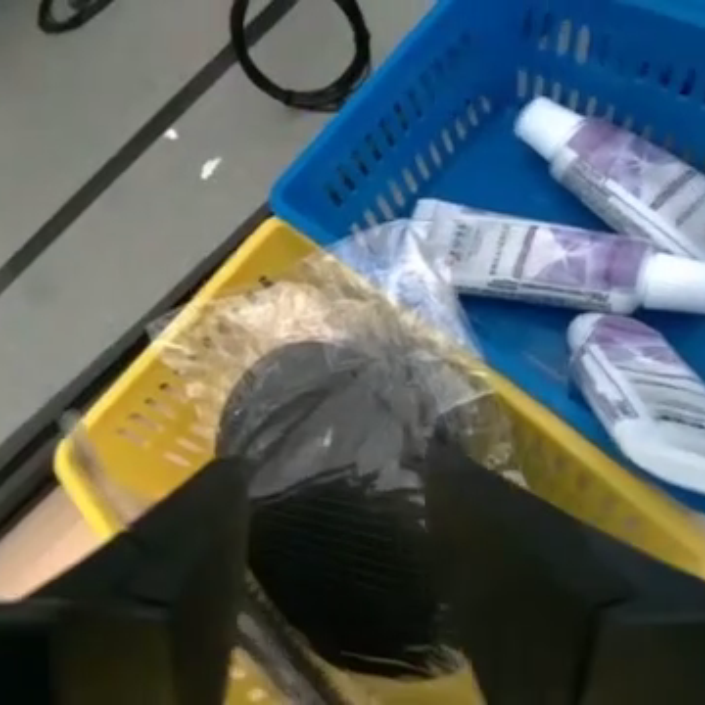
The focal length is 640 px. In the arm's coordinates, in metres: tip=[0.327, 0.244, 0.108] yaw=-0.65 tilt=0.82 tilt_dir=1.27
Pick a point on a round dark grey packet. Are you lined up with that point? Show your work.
Round dark grey packet: pixel (331, 455)
Where the gripper would land, going straight down: (351, 485)
Error right in the image ~ -0.005 m
Error up in the image ~ 0.006 m
Image right, in the arm's axes = (cos(yaw), sin(yaw)) = (cos(-0.65), sin(-0.65)) = (0.796, -0.605)
Image up, in the arm's axes = (-sin(yaw), cos(yaw)) = (0.605, 0.796)
Move = error right * image right + error up * image up = -0.005 * (0.796, -0.605) + 0.006 * (0.605, 0.796) = (0.000, 0.008) m
Goal = tip + move = (0.327, 0.244) + (0.000, 0.008) = (0.327, 0.252) m
Length of the move = sqrt(0.000**2 + 0.008**2) = 0.008 m
Lined up (within 0.02 m)? 0.008 < 0.02, so yes
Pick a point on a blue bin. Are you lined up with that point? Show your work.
Blue bin: pixel (578, 55)
Where the gripper would land, going straight down: (351, 485)
Error right in the image ~ 0.068 m
Error up in the image ~ 0.143 m
Image right, in the arm's axes = (cos(yaw), sin(yaw)) = (cos(-0.65), sin(-0.65)) = (0.796, -0.605)
Image up, in the arm's axes = (-sin(yaw), cos(yaw)) = (0.605, 0.796)
Move = error right * image right + error up * image up = 0.068 * (0.796, -0.605) + 0.143 * (0.605, 0.796) = (0.141, 0.073) m
Goal = tip + move = (0.327, 0.244) + (0.141, 0.073) = (0.468, 0.317) m
Length of the move = sqrt(0.141**2 + 0.073**2) = 0.159 m
Lined up (within 0.02 m)? 0.159 >= 0.02, so no
